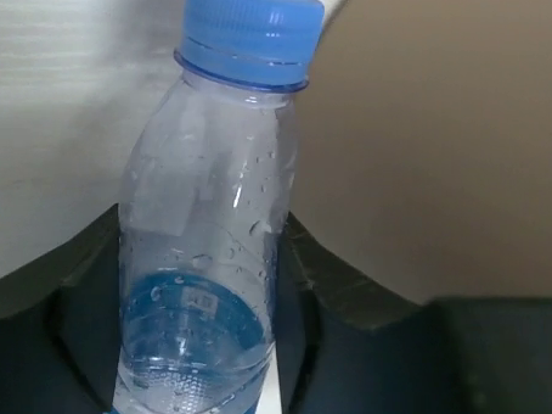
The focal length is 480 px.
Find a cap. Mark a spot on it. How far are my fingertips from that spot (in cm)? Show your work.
Where the fingertips would meet: pixel (200, 216), depth ~ 14.9 cm
Cap: pixel (249, 33), depth ~ 10.2 cm
Ahead = object depth - fingertip depth = 10.2 - 14.9 = -4.7 cm
Right of the fingertips ~ 1.2 cm
Down from the fingertips ~ -4.4 cm
Distance = sqrt(ahead**2 + right**2 + down**2) = sqrt((-4.7)**2 + 1.2**2 + (-4.4)**2) = 6.5 cm
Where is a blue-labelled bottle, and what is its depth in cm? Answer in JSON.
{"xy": [207, 183], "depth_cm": 11.0}
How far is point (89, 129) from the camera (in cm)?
14.3
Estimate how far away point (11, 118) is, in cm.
12.9
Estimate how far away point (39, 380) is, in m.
0.069
